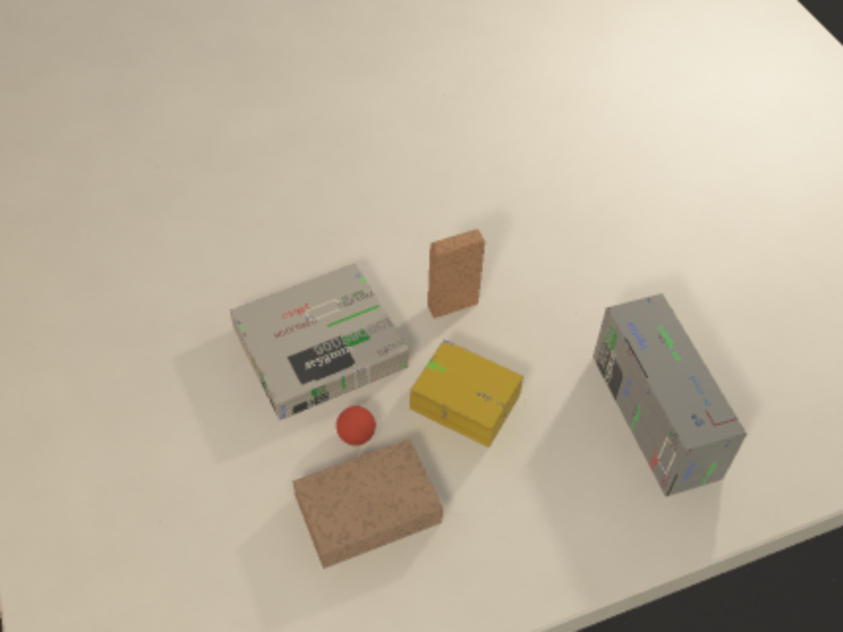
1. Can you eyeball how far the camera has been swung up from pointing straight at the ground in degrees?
37
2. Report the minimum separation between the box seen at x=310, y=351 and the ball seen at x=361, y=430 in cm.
2
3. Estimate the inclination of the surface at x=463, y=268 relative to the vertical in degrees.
0
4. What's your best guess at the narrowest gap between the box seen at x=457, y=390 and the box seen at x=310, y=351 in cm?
2
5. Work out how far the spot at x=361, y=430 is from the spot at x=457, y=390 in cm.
7
